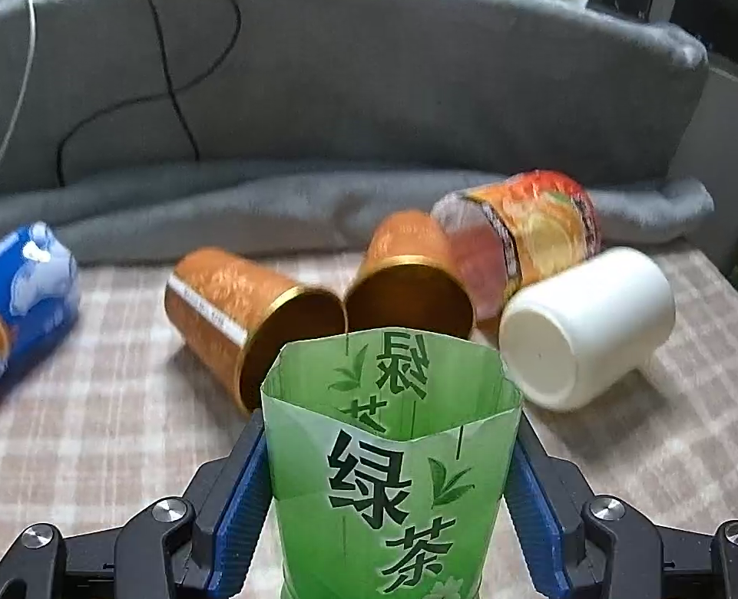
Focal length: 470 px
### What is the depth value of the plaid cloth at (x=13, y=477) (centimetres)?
Depth: 18.2 centimetres.

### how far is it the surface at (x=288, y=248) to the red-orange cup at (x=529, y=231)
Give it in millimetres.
It's about 167 millimetres.

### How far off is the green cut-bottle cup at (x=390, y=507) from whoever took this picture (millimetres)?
88 millimetres or so.

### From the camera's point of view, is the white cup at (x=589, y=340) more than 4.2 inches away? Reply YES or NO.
YES

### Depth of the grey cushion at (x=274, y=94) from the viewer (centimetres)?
Depth: 31.2 centimetres.

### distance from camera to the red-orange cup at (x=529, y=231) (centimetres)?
Roughly 26.7 centimetres.

